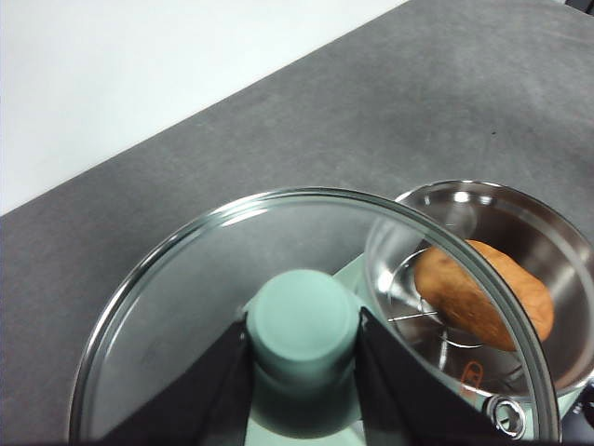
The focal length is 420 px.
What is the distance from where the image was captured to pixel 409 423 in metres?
0.07

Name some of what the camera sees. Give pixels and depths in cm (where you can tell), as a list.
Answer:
- orange-brown potato (465,299): 28.6 cm
- glass lid (307,315)

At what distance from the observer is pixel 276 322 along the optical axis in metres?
0.10

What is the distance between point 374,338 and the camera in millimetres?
100

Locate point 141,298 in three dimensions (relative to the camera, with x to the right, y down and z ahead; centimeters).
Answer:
(-5.9, 2.8, 16.1)

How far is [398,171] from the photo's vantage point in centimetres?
51.2

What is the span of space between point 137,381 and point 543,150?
0.55 metres

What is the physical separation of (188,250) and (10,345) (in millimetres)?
318

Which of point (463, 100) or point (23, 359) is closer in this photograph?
point (23, 359)

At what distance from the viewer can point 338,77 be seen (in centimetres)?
61.3

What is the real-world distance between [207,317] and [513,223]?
10.29 inches

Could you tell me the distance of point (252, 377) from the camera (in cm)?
11.4

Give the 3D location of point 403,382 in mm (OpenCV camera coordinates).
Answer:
(21, 31, 81)

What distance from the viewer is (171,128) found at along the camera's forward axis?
1.818 ft

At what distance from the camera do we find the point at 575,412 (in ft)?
0.99

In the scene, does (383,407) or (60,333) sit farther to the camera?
(60,333)

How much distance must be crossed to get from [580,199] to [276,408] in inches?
20.03

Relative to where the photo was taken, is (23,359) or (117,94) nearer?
(23,359)
